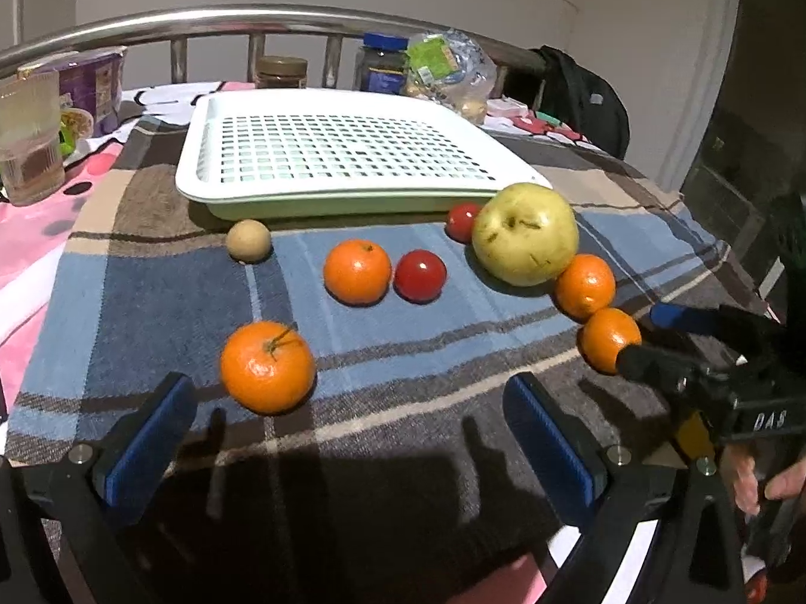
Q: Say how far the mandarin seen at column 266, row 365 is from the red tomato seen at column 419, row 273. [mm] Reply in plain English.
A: A straight line from the mandarin seen at column 266, row 365 to the red tomato seen at column 419, row 273 would be 103 millimetres long.
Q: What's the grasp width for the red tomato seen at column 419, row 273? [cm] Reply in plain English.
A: A gripper closing on the red tomato seen at column 419, row 273 needs an opening of about 2.8 centimetres.
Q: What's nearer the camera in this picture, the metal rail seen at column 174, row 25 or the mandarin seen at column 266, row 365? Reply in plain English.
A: Weighing the metal rail seen at column 174, row 25 against the mandarin seen at column 266, row 365 for camera distance, the nearer is the mandarin.
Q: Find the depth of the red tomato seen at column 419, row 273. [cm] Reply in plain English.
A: In camera coordinates, the red tomato seen at column 419, row 273 has a depth of 20.2 centimetres.
